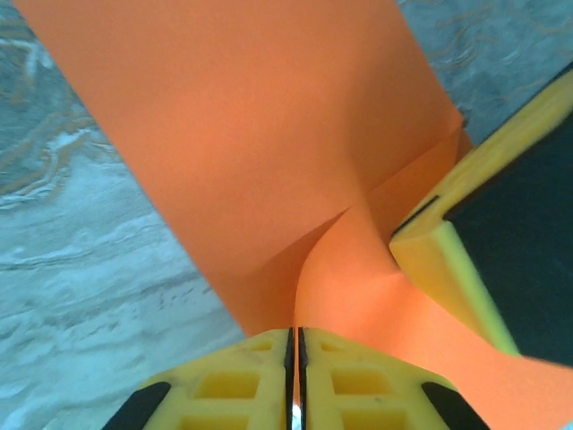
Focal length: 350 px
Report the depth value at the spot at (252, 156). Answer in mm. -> 104
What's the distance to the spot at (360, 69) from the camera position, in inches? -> 4.3
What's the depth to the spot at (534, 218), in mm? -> 60
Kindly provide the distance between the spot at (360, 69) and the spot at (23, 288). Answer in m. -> 0.116
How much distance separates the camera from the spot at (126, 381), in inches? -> 4.0
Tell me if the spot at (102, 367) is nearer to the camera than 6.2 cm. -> No.
